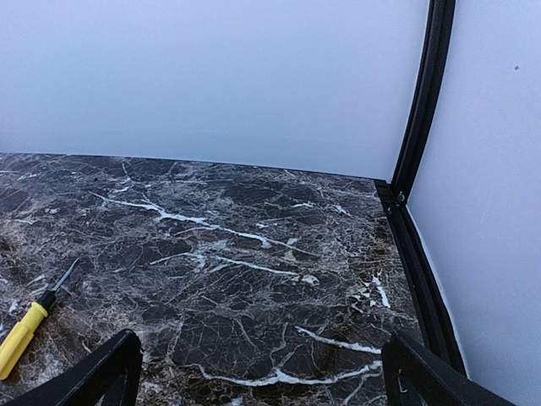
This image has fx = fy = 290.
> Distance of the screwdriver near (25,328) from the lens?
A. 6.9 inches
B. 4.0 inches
A
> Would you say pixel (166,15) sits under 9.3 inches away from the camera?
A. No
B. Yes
A
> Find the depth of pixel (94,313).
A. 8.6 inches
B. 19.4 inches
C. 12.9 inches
A
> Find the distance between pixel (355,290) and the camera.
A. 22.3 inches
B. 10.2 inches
B
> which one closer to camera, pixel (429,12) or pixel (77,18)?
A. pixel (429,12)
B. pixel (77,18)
A
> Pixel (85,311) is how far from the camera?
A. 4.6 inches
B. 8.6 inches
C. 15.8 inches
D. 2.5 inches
B
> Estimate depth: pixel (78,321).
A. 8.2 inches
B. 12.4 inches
A
